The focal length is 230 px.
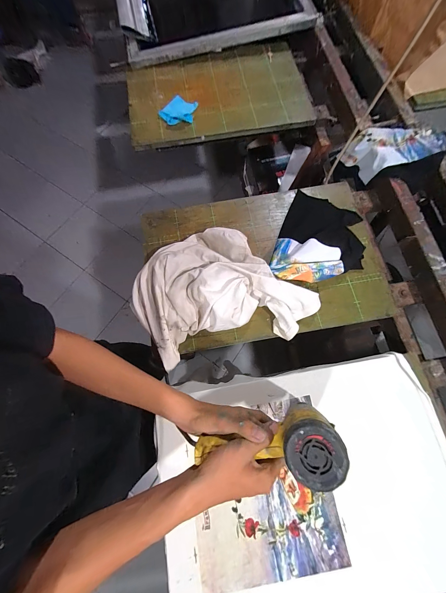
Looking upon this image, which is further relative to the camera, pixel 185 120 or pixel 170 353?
pixel 185 120

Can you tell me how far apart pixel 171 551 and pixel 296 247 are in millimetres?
666

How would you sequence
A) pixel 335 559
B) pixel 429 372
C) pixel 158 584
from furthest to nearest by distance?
pixel 158 584, pixel 429 372, pixel 335 559

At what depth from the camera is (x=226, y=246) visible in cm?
53.9

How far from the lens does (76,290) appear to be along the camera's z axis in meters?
1.50

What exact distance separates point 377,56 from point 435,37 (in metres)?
0.18

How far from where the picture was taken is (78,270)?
5.140 feet

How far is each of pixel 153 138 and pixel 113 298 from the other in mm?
1039

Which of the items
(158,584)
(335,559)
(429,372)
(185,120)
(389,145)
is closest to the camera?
(335,559)

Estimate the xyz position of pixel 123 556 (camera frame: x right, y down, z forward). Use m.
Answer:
(-0.113, 0.295, 0.252)

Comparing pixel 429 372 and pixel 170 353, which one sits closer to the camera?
pixel 170 353

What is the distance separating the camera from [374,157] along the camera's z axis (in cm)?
62.1

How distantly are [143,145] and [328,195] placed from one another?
0.58m

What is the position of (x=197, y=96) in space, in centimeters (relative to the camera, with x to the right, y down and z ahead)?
(-8.9, -68.6, 78.1)

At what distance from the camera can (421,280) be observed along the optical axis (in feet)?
1.78

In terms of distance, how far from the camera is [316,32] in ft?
2.48

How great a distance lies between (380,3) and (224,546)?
1.46 metres

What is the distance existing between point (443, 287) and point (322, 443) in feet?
1.61

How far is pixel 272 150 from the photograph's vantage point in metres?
1.11

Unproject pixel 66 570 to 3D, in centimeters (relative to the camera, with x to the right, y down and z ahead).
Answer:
(-17.2, 30.2, 24.3)

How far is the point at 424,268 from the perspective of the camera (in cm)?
53.8

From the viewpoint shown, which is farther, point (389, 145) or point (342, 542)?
point (389, 145)

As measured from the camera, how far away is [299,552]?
1.334 ft
